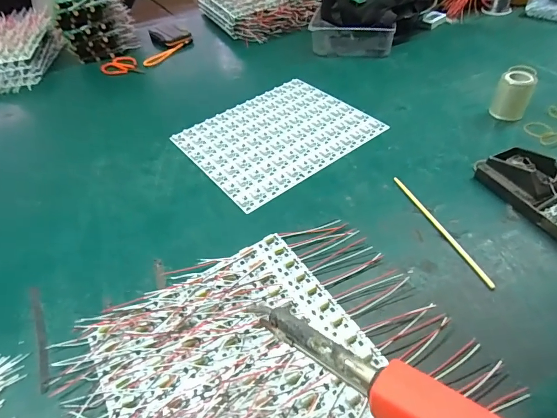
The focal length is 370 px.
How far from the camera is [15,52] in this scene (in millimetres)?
875

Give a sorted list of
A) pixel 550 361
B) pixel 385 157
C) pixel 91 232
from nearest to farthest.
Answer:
pixel 550 361 < pixel 91 232 < pixel 385 157

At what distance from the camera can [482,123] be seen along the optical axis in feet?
2.022

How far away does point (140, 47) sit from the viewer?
3.169ft

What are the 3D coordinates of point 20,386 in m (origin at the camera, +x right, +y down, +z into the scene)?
(-0.261, 0.179, 0.373)

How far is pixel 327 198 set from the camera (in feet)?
1.704

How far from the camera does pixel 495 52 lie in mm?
787

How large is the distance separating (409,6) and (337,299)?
2.355 feet

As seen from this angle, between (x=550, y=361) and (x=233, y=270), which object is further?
(x=233, y=270)

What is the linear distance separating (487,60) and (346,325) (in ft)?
2.189

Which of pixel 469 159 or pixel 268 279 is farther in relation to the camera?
pixel 469 159

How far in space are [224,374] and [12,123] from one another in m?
0.704

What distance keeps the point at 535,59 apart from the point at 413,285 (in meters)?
0.647

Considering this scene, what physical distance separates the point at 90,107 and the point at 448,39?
0.800 meters

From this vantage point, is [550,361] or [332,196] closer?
[550,361]

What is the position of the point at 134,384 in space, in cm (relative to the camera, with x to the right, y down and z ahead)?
(-14.0, 17.1, 35.9)

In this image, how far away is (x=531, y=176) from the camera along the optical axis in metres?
0.458

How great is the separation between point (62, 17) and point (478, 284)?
968 millimetres

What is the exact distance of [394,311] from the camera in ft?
1.282

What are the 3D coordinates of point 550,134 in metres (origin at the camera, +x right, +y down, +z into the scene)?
(0.418, -0.114, 0.566)

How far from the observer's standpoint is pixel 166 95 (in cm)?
78.7

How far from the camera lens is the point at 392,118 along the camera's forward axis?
0.640 metres

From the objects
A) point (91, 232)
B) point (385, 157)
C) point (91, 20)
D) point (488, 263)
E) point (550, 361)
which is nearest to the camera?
point (550, 361)
